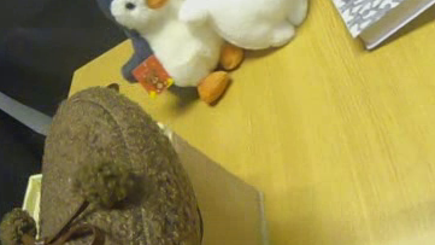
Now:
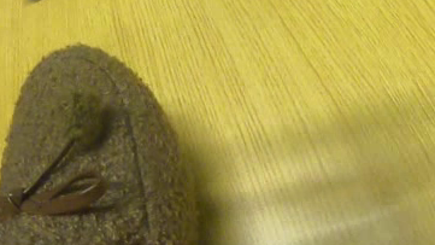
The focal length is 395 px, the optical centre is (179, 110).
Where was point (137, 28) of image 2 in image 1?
out of view
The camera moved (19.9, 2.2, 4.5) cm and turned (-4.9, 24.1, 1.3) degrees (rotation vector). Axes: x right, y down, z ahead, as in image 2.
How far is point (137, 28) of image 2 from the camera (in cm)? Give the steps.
Same point in image 1: out of view, so can't triangulate
Depth by eye ≈ 33.8 cm
